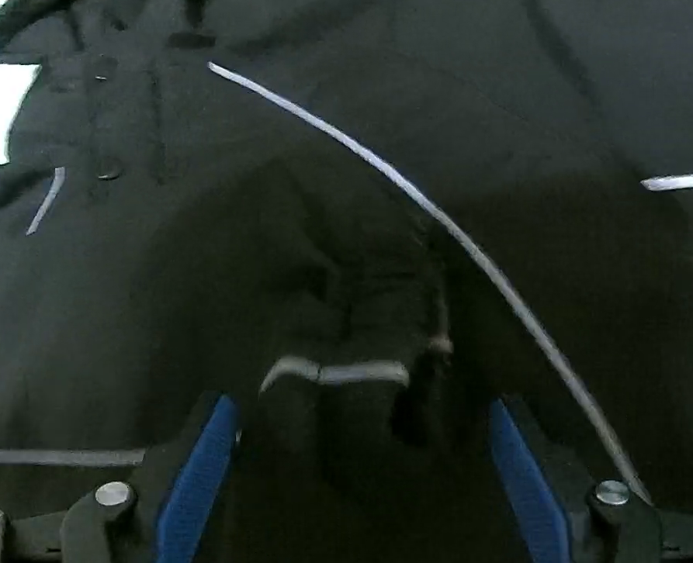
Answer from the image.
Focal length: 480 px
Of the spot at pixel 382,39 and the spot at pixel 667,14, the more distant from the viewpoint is the spot at pixel 382,39.
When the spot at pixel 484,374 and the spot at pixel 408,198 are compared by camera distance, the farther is the spot at pixel 408,198.
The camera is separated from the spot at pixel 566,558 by 6.1 cm.
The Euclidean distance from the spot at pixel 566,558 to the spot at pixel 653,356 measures 7.6 cm.
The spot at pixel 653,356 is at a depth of 11.3 cm.
